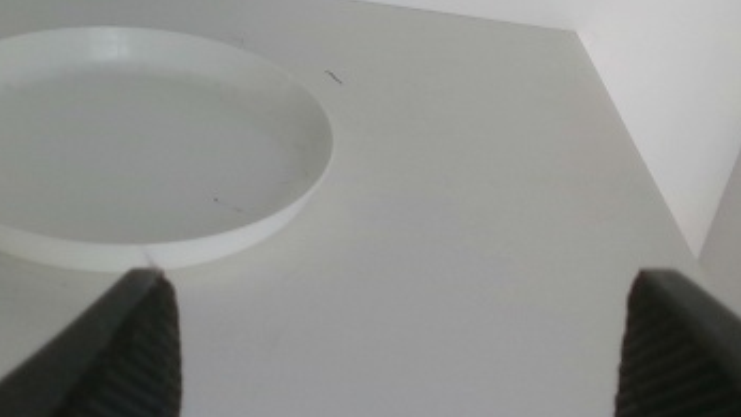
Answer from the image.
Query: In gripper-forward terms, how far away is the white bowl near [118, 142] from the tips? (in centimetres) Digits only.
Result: 30.9
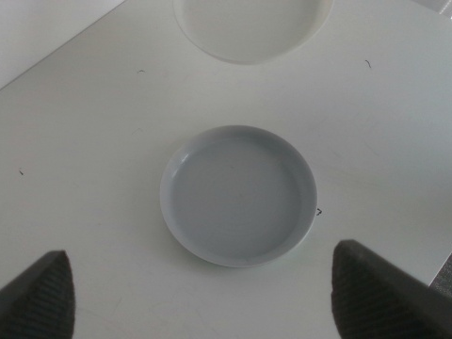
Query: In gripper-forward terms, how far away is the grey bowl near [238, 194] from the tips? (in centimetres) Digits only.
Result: 37.8
